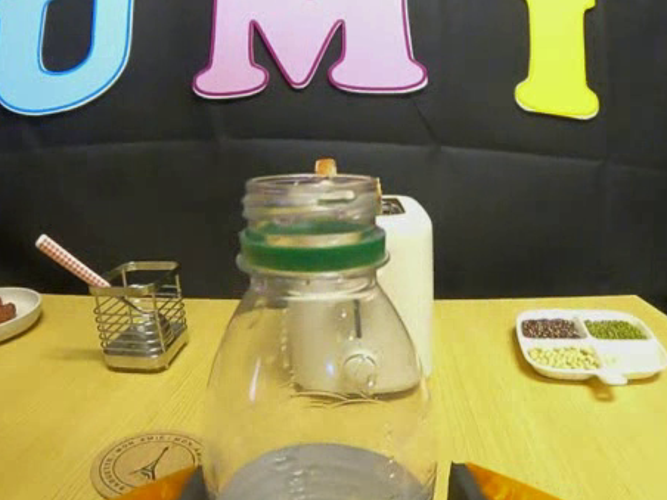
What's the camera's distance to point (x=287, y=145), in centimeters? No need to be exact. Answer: Around 67 cm
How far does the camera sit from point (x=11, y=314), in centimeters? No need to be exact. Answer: Around 55 cm
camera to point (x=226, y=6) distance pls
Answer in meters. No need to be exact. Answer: Around 0.63 m
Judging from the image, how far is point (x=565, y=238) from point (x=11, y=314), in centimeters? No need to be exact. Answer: Around 82 cm
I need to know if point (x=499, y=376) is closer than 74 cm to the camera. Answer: Yes
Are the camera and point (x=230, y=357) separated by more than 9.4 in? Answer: No
